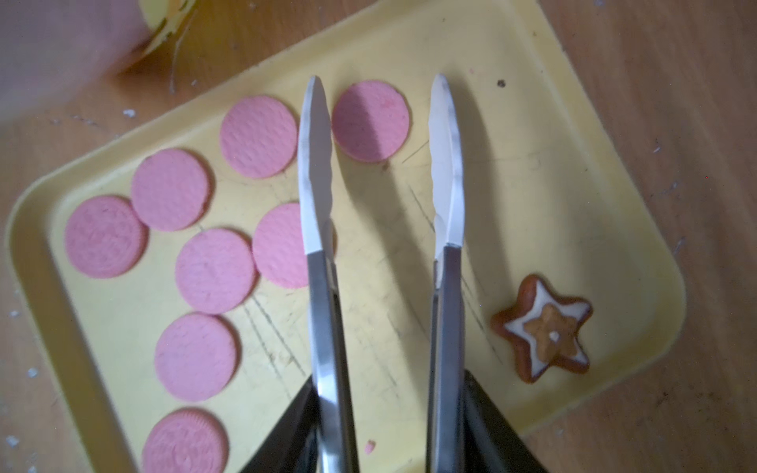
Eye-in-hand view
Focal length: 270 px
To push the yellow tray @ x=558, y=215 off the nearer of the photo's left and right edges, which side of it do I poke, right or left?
left
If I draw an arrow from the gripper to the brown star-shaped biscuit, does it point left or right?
right
